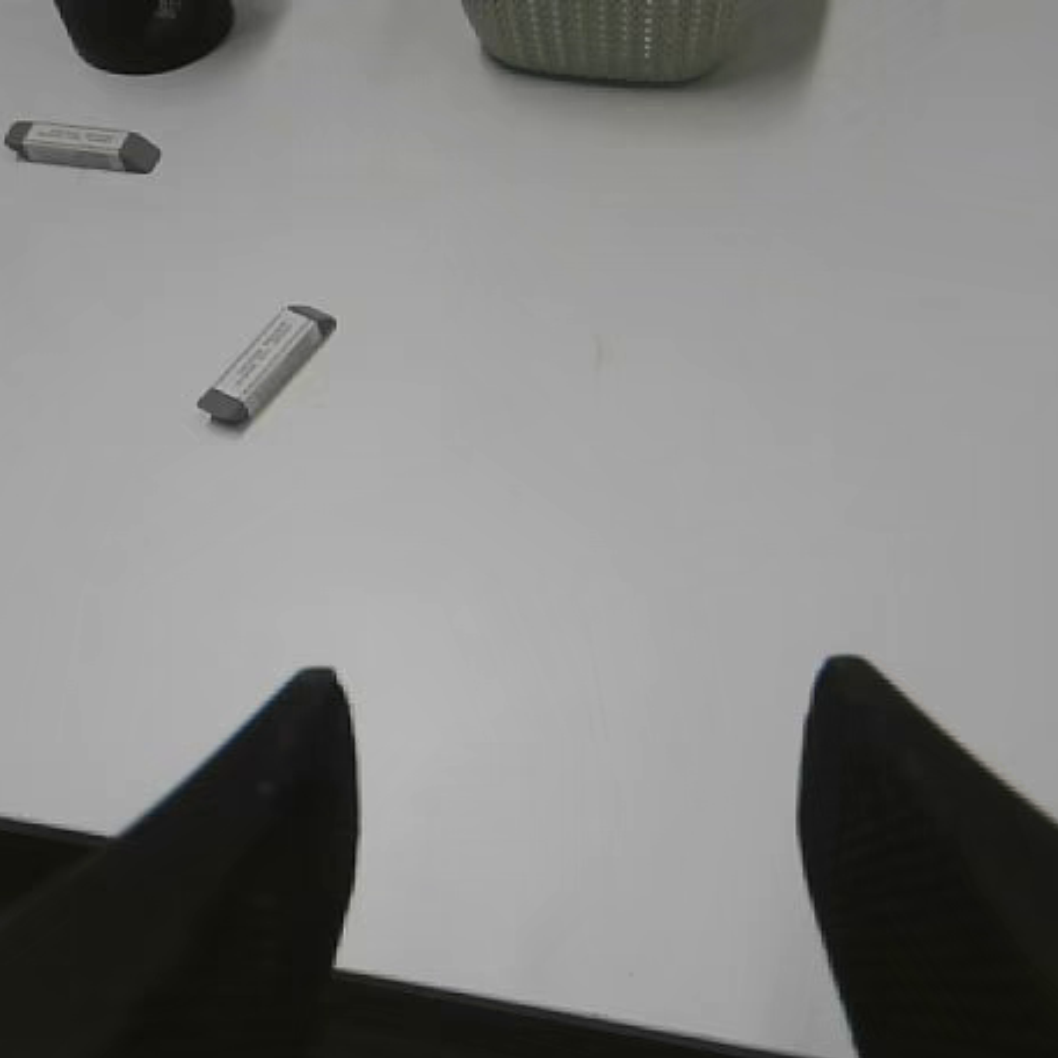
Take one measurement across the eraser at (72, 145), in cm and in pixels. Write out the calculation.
True size: about 6.6 cm
Edges: (5, 139), (158, 154)
Size in the image = sqrt((158 - 5)^2 + (154 - 139)^2) = 154 px
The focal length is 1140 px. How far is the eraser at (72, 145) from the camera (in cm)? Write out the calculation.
Distance = focal length * true size / size in the image = 1140 * 6.6 / 154 = 48.9 cm
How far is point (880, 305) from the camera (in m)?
0.446
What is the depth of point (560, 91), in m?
0.523
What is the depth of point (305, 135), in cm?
51.0
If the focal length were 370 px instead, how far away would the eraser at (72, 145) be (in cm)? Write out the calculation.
Distance = focal length * true size / size in the image = 370 * 6.6 / 154 = 15.9 cm
